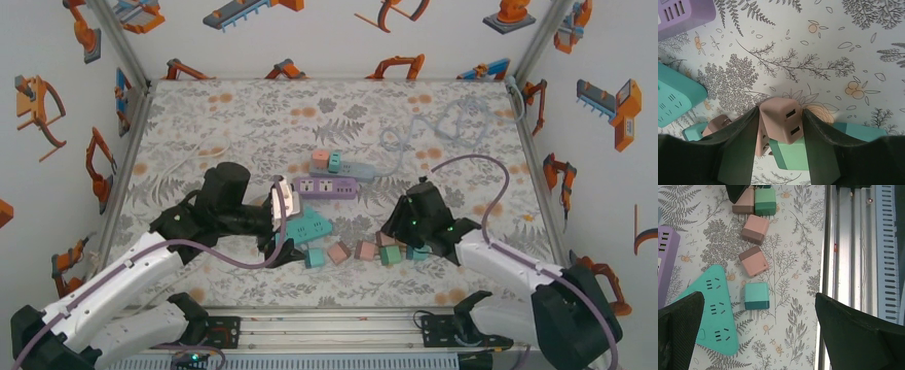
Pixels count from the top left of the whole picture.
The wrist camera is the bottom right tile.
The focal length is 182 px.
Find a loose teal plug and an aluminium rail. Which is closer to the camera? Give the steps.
Loose teal plug: at (756, 296), depth ≈ 30.3 cm
Aluminium rail: at (851, 254), depth ≈ 34.1 cm
Depths: 30.3 < 34.1
Closer: loose teal plug
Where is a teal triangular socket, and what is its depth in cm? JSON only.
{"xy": [714, 310], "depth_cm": 29.4}
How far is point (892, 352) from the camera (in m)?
0.061
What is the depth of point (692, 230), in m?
0.363
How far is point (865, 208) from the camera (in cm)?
36.0
